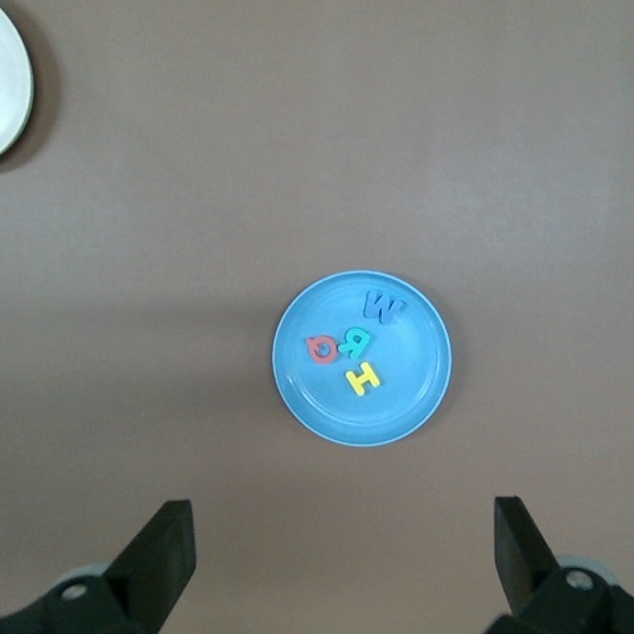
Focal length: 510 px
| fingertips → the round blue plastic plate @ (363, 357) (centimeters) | 41.9 |
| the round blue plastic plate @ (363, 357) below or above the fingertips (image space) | above |
